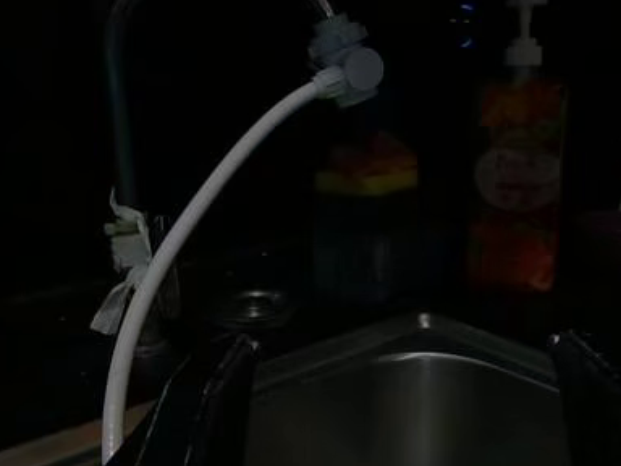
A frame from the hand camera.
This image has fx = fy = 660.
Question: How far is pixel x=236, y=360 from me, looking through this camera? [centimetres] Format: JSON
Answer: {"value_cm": 9.4}

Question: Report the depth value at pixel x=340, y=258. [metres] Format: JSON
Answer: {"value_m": 0.605}

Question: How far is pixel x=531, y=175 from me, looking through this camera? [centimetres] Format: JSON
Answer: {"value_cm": 58.4}

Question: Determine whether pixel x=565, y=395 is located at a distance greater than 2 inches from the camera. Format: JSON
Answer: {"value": true}

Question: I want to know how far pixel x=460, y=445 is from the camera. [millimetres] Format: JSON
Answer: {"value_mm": 549}

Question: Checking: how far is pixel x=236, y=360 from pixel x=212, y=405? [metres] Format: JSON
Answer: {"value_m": 0.014}

